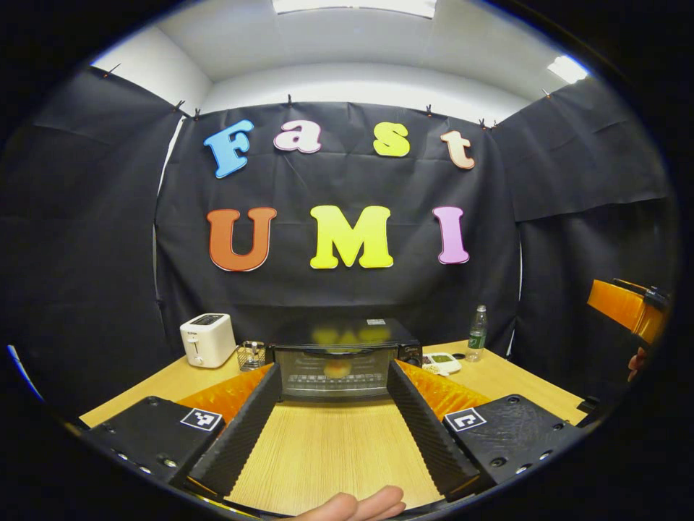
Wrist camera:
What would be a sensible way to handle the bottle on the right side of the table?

Grip it gently and keep it upright.

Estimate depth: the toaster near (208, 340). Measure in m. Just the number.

0.531

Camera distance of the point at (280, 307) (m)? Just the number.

0.849

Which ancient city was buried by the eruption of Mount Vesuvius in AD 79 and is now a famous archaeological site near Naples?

The city was Pompeii.

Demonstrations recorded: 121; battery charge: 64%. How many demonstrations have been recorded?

A total of 121 demonstrations have been recorded.

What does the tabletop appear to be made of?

The tabletop appears to be made of wood or a wood-effect laminate.

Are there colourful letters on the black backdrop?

Yes, there are colourful letters on the black backdrop.

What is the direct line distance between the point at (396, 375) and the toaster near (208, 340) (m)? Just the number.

0.612

